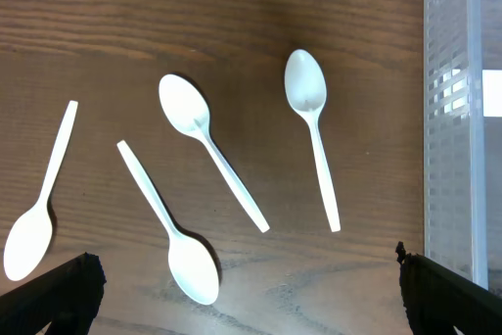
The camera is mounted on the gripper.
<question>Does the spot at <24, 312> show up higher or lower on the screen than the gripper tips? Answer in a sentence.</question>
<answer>In the image, the spot at <24, 312> appears lower than the gripper tips.</answer>
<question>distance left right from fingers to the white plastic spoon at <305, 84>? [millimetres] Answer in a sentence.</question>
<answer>The lateral move that lines the hand up with the white plastic spoon at <305, 84> is 53 mm right.</answer>
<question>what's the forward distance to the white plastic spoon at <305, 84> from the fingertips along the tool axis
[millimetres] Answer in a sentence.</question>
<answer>The remaining forward travel before the fingers are even with the white plastic spoon at <305, 84> is 224 mm.</answer>
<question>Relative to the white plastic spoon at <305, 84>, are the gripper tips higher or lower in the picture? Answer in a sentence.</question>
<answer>The gripper tips are lower in the picture.</answer>
